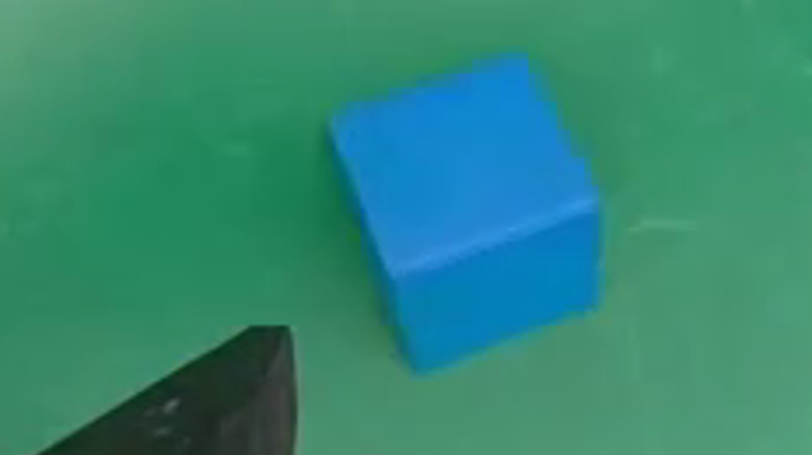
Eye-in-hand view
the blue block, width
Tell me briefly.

About 1.2 inches.

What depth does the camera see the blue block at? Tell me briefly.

Depth: 6.0 inches.

